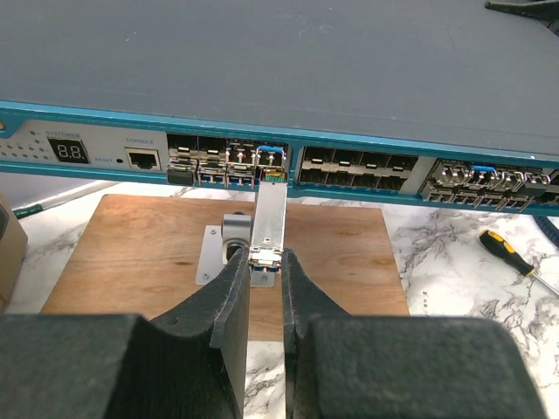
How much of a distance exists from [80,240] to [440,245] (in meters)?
0.523

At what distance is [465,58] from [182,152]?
20.6cm

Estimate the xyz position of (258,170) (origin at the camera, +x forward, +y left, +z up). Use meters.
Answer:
(0.172, 0.012, 0.022)

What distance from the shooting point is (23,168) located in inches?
6.84

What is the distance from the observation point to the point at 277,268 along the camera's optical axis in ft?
0.449

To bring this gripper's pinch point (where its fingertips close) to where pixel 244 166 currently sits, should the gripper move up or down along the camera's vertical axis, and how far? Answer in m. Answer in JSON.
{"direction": "up", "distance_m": 0.042}

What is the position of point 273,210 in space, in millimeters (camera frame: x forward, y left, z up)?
(154, 4, 1)

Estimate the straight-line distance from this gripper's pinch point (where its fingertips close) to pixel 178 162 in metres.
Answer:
0.066

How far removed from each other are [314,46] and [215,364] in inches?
8.25

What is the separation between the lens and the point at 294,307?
0.275ft

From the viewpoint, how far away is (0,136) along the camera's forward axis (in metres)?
0.156

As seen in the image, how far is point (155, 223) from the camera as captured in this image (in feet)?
1.632

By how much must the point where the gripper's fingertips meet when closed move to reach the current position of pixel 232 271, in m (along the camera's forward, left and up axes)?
(-0.035, 0.010, 0.000)

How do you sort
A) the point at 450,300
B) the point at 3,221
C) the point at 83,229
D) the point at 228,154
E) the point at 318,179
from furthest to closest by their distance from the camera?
the point at 83,229
the point at 450,300
the point at 3,221
the point at 318,179
the point at 228,154

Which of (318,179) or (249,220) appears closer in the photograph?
(318,179)

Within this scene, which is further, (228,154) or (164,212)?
(164,212)

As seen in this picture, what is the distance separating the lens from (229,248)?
0.420 m

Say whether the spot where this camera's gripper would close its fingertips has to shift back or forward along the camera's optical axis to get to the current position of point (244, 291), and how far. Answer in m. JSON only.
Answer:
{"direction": "back", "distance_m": 0.036}

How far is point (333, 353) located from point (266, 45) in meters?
0.217

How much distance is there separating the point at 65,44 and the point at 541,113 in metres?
0.273

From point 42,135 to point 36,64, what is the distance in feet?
0.131

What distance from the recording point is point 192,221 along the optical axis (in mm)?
505

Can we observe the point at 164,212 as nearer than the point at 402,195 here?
No

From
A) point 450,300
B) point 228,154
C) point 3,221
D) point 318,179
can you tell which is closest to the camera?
point 228,154

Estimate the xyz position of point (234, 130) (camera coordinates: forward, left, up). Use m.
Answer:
(0.155, 0.022, 0.038)

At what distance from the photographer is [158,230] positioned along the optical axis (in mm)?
489

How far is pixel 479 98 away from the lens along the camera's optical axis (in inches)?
7.93
